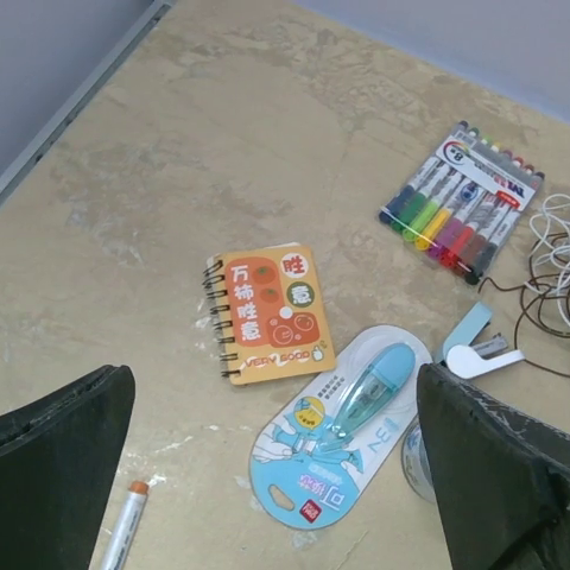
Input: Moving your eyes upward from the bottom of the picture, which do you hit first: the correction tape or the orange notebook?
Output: the correction tape
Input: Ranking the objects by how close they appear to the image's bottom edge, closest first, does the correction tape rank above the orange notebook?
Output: yes
